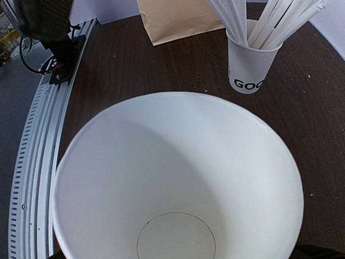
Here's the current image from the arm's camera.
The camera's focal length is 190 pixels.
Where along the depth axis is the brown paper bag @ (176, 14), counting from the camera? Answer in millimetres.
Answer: 373 mm
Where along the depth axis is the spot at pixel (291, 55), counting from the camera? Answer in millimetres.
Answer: 362 mm
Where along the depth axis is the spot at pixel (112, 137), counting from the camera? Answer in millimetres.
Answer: 88 mm
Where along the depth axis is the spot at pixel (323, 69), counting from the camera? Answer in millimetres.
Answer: 333 mm
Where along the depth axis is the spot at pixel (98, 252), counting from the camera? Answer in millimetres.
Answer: 66 mm
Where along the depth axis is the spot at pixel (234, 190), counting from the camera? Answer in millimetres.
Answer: 100 mm
